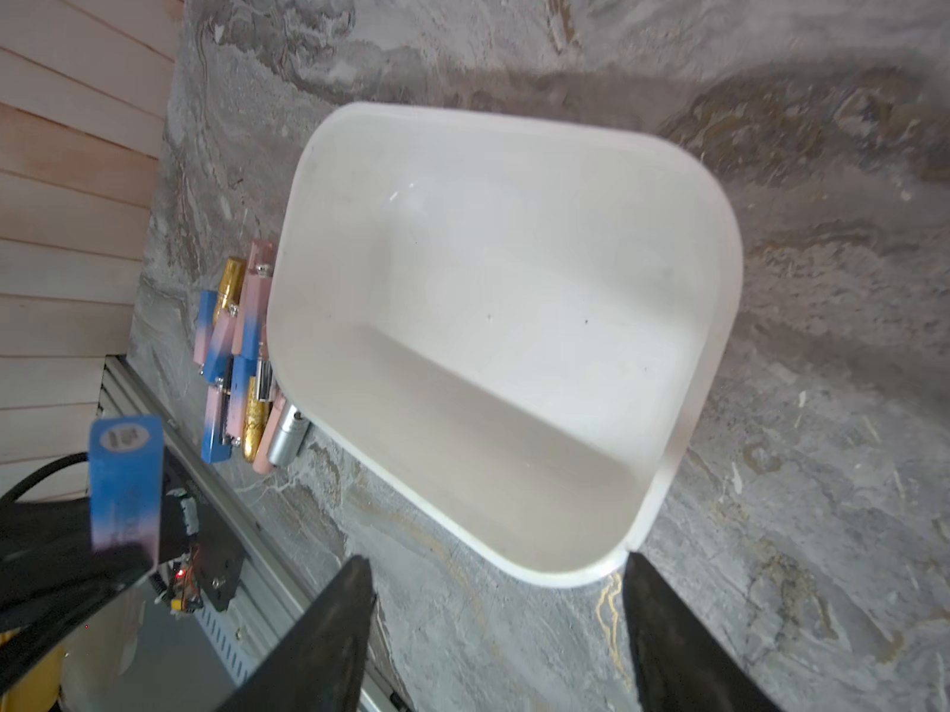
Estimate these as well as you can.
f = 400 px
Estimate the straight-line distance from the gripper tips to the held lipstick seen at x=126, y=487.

Approximately 14.5 centimetres.

